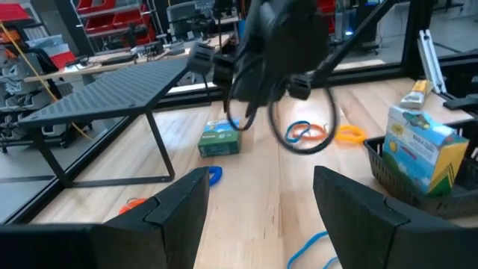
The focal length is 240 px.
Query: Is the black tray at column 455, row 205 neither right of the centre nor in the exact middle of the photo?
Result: no
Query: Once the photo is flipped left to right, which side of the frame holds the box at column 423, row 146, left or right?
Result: left
